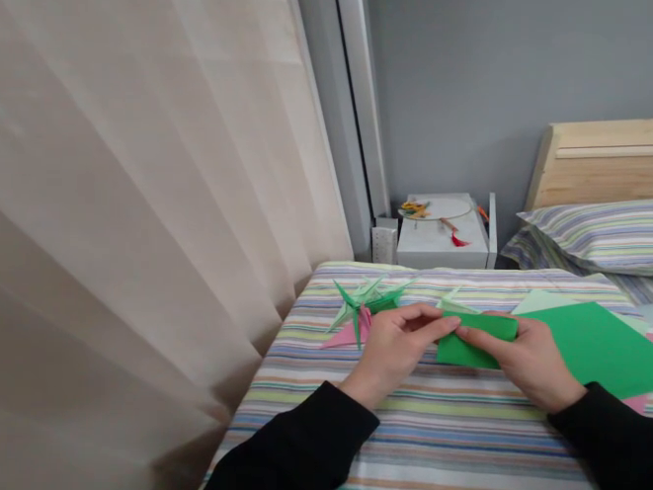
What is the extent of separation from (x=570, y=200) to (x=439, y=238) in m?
0.551

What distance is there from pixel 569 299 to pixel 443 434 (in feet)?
0.974

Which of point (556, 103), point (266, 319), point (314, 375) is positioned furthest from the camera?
point (556, 103)

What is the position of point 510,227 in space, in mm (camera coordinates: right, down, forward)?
(770, -99, 1194)

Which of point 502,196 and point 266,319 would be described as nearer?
point 266,319

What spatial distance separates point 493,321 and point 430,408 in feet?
0.466

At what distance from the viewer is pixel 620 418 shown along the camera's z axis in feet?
0.722

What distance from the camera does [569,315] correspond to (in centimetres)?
36.5

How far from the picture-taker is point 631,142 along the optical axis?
32.41 inches

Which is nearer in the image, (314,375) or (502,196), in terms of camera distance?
(314,375)

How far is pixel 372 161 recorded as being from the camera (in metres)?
0.902

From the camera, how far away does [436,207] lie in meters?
1.009

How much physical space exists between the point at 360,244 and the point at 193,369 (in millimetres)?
675

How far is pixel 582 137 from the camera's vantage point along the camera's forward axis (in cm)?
83.5

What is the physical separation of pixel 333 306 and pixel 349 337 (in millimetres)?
80

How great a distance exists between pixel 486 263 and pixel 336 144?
1.741ft

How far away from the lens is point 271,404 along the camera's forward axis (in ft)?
1.174

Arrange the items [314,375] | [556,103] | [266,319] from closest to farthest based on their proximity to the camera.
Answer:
[314,375] → [266,319] → [556,103]

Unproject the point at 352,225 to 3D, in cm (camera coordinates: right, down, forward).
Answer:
(7.9, -7.4, 88.2)

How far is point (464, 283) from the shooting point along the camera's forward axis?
46.8 cm

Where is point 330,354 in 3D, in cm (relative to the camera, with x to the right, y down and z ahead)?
(0.7, 18.8, 40.9)

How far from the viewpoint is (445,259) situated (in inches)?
30.05
